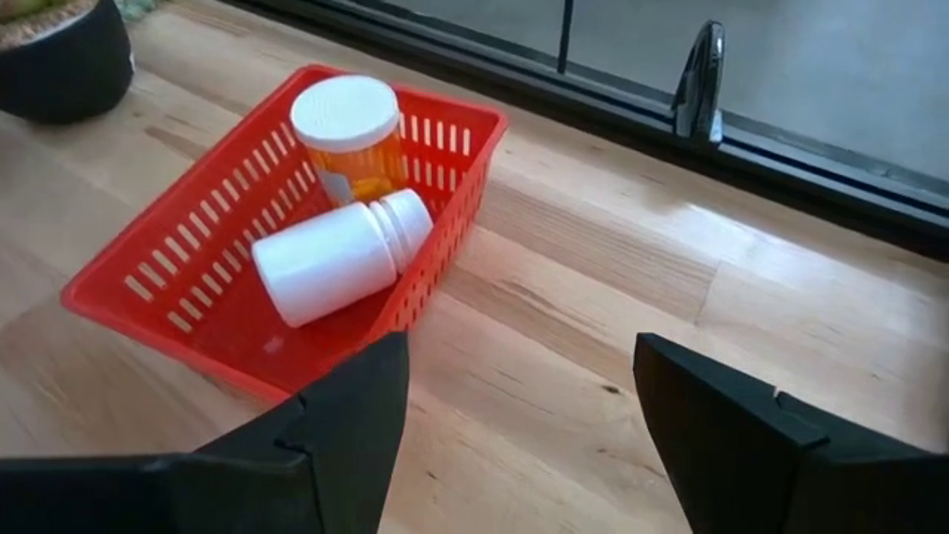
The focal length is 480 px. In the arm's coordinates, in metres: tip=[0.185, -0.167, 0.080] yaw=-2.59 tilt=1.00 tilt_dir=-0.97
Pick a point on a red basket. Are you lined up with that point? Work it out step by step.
Red basket: pixel (169, 287)
Spot straight below the gripper: (527, 462)
Error right in the picture ~ -0.145 m
Error up in the picture ~ 0.060 m
Picture right, in the arm's axes = (cos(yaw), sin(yaw)) = (cos(-2.59), sin(-2.59)) = (-0.852, -0.524)
Picture up, in the arm's axes = (-sin(yaw), cos(yaw)) = (0.524, -0.852)
Move = error right * picture right + error up * picture up = -0.145 * (-0.852, -0.524) + 0.060 * (0.524, -0.852) = (0.155, 0.025) m
New position = tip + move = (0.185, -0.167) + (0.155, 0.025) = (0.340, -0.142) m
Distance to move = sqrt(0.155**2 + 0.025**2) = 0.157 m
Lined up (within 0.02 m)? 0.157 >= 0.02, so no
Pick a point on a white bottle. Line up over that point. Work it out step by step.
White bottle: pixel (341, 254)
Spot straight below the gripper: (527, 462)
Error right in the picture ~ -0.073 m
Error up in the picture ~ 0.071 m
Picture right, in the arm's axes = (cos(yaw), sin(yaw)) = (cos(-2.59), sin(-2.59)) = (-0.852, -0.524)
Picture up, in the arm's axes = (-sin(yaw), cos(yaw)) = (0.524, -0.852)
Move = error right * picture right + error up * picture up = -0.073 * (-0.852, -0.524) + 0.071 * (0.524, -0.852) = (0.099, -0.022) m
New position = tip + move = (0.185, -0.167) + (0.099, -0.022) = (0.284, -0.189) m
Distance to move = sqrt(0.099**2 + (-0.022)**2) = 0.101 m
Already lined up (within 0.02 m)? 0.101 >= 0.02, so no
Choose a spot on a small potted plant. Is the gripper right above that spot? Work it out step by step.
Small potted plant: pixel (67, 67)
Spot straight below the gripper: (527, 462)
Error right in the picture ~ -0.256 m
Error up in the picture ~ 0.203 m
Picture right, in the arm's axes = (cos(yaw), sin(yaw)) = (cos(-2.59), sin(-2.59)) = (-0.852, -0.524)
Picture up, in the arm's axes = (-sin(yaw), cos(yaw)) = (0.524, -0.852)
Move = error right * picture right + error up * picture up = -0.256 * (-0.852, -0.524) + 0.203 * (0.524, -0.852) = (0.324, -0.039) m
New position = tip + move = (0.185, -0.167) + (0.324, -0.039) = (0.509, -0.206) m
Distance to move = sqrt(0.324**2 + (-0.039)**2) = 0.326 m
Lined up (within 0.02 m)? 0.326 >= 0.02, so no
